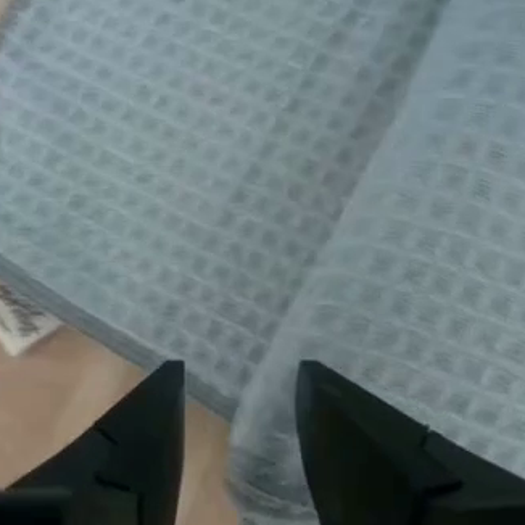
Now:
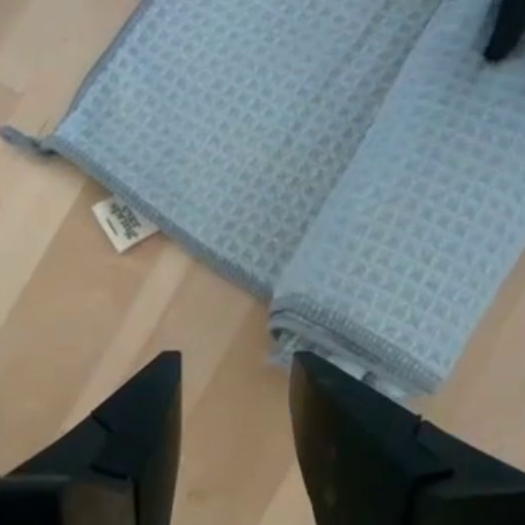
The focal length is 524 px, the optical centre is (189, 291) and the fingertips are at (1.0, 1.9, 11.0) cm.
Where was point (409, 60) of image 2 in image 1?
[432, 30]
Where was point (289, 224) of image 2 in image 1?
[260, 304]
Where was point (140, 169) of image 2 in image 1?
[32, 232]
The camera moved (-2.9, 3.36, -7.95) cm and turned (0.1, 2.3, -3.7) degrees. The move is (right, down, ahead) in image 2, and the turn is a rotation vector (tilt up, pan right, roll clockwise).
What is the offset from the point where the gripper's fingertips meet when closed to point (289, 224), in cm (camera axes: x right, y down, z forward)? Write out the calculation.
Match in image 1: (260, 304)
Lens distortion: small
With the camera's turn undone = (260, 304) rotated by (-0.1, -2.3, 3.7) degrees = (238, 309)
Parallax in y = 309 − 224 = 85 px
Pixels from centre = 309 − 291 = 18 px
Depth = (focal length × move down − pixels from centre × move ahead) / parallax = (524 × 3.36 − 18 × (-7.95)) / 85 = (1760.64 − (-143.1)) / 85 = 1903.74 / 85 = 22.4 cm
Right of the camera = (x − centre x) × depth / focal length = (289 − 189) × 22.4 / 524 = 4.3 cm
Down from the camera = (y − centre y) × depth / focal length = (224 − 291) × 22.4 / 524 = -2.9 cm
From the fingertips = (right, down, depth) − fingertips = (4.3, -2.9, 22.4) − (1.0, 1.9, 11.0) = (3.3, -4.8, 11.4) cm
Between the fingers? no
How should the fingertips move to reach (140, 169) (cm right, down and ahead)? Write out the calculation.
Match in image 1: (32, 232)
Lens distortion: small
With the camera's turn undone = (32, 232) rotated by (-0.1, -2.3, 3.7) degrees = (13, 221)
Parallax in x = 13 − 140 = -127 px
Pixels from centre = 13 − 189 = -176 px
Depth = (focal length × move right − pixels from centre × move ahead) / parallax = (524 × (-2.9) − (-176) × (-7.95)) / (-127) = (-1519.6 − 1399.2) / (-127) = -2918.8 / (-127) = 23.0 cm
Right of the camera = (x − centre x) × depth / focal length = (140 − 189) × 23.0 / 524 = -2.2 cm
Down from the camera = (y − centre y) × depth / focal length = (169 − 291) × 23.0 / 524 = -5.4 cm
From the fingertips = (right, down, depth) − fingertips = (-2.2, -5.4, 23.0) − (1.0, 1.9, 11.0) = (-3.2, -7.3, 12.0) cm
Between the fingers? no
